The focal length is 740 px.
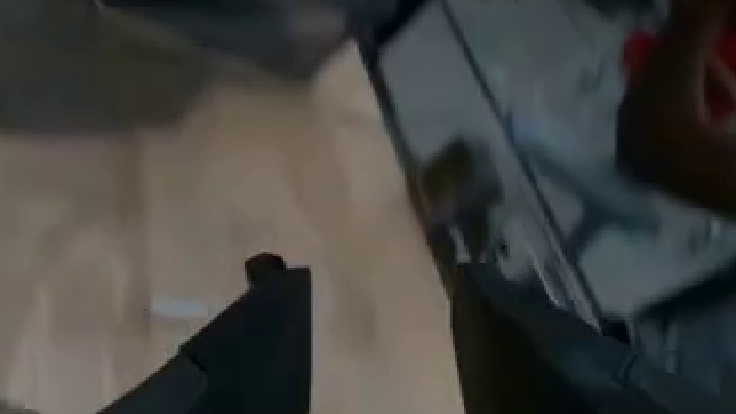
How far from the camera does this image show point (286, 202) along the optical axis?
40.8 centimetres

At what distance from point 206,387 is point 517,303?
0.040 meters

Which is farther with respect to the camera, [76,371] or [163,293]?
[163,293]

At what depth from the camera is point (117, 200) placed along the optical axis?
32.8cm

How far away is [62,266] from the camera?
289mm

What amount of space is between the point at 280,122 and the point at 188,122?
7.2cm

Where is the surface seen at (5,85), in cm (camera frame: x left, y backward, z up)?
(16.4, -32.2, 5.5)

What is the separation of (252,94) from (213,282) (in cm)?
15.5

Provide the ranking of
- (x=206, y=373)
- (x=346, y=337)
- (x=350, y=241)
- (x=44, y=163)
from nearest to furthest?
1. (x=206, y=373)
2. (x=44, y=163)
3. (x=346, y=337)
4. (x=350, y=241)

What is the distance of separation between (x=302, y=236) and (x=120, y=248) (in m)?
0.111

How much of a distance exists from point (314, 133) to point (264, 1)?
0.388 feet

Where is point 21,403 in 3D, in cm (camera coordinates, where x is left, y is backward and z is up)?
(11.8, -24.7, -6.7)

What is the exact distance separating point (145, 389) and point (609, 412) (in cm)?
4.1

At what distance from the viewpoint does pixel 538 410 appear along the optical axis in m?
0.078

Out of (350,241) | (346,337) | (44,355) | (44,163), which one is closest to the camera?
(44,355)

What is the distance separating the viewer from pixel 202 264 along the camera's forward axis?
34.0 centimetres

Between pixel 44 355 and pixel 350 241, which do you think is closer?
pixel 44 355

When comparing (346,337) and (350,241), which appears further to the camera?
(350,241)

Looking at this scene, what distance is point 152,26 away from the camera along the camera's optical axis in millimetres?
331

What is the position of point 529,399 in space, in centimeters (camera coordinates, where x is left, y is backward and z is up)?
(-1.7, -8.0, -2.0)

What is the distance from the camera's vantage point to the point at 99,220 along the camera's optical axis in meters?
0.315

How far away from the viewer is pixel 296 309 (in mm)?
87

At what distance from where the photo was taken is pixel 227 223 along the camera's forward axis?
1.204 feet
